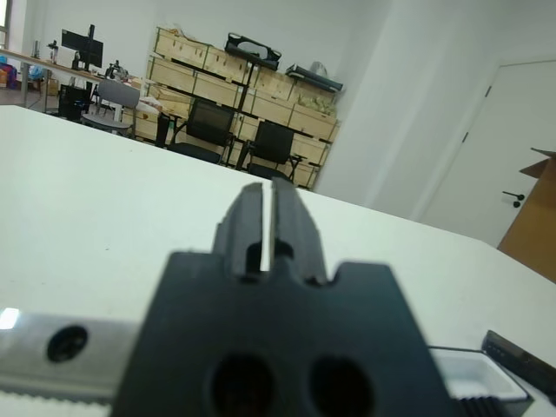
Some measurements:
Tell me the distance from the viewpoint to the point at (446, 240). Depth: 67.6cm.
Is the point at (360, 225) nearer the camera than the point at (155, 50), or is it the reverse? The point at (360, 225), I think.
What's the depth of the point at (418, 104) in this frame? Around 231.4cm.
